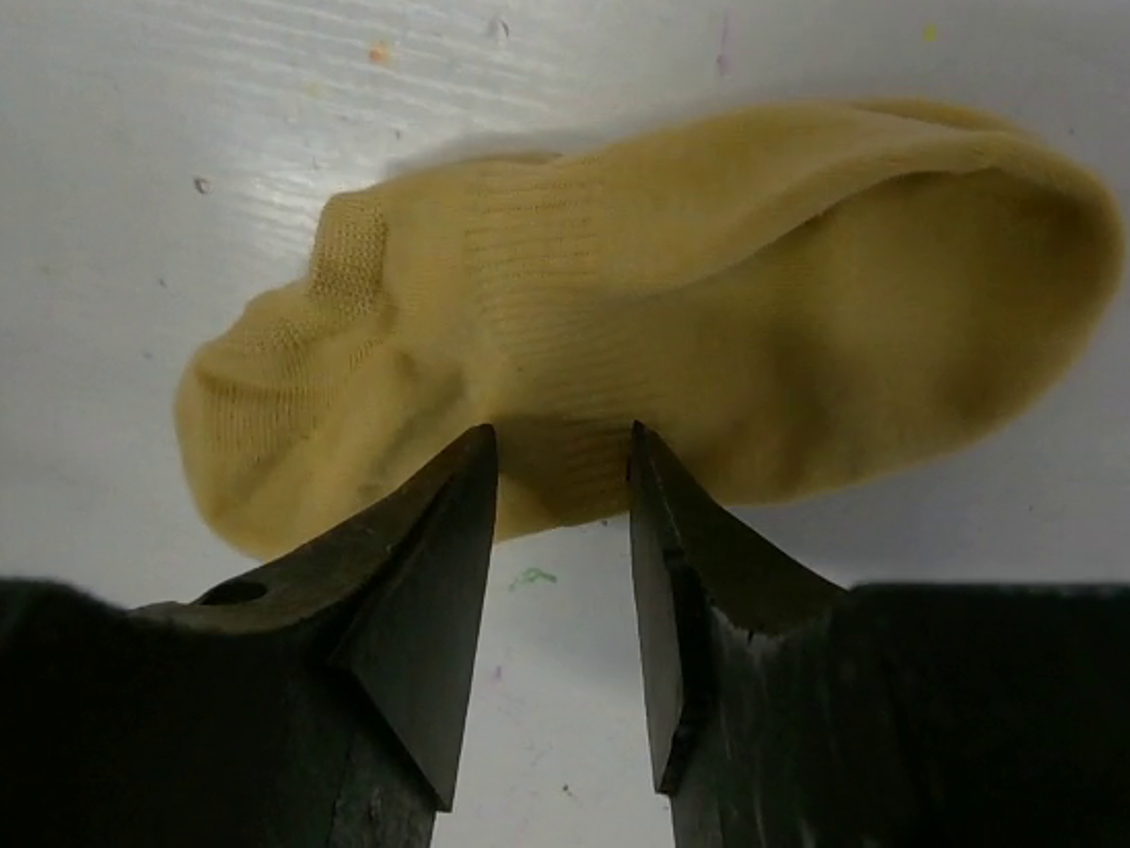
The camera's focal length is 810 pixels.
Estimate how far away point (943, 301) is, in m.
0.13
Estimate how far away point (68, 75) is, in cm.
14.5
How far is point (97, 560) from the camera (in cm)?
18.9
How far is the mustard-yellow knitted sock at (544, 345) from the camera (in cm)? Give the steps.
Real span ≈ 16.5 cm
Opposite edges: (179, 413), (1121, 238)
Span in the image = √((1121 - 179)² + (413 - 238)²) = 958 px
Distance from the camera = focal length · real span / span in the image = 810 · 16.5 / 958 = 14.0 cm
